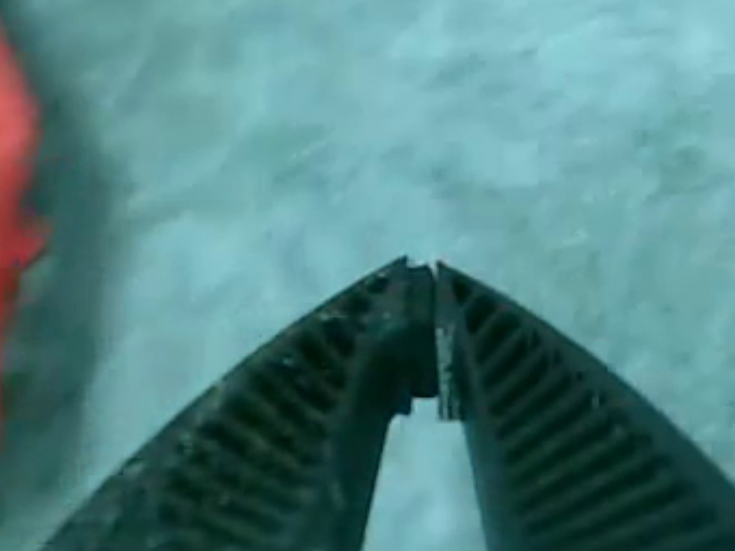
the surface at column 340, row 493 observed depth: 10.1 centimetres.
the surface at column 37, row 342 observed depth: 15.7 centimetres.
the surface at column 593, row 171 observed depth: 15.5 centimetres.
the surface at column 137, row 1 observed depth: 15.3 centimetres.
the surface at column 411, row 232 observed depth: 15.6 centimetres.
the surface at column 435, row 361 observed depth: 12.8 centimetres.
